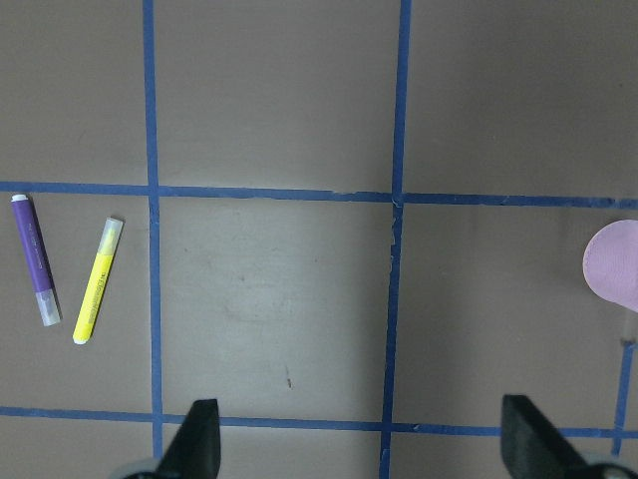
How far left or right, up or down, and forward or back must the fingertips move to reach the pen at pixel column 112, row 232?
22.2cm left, 3.3cm up, 30.2cm forward
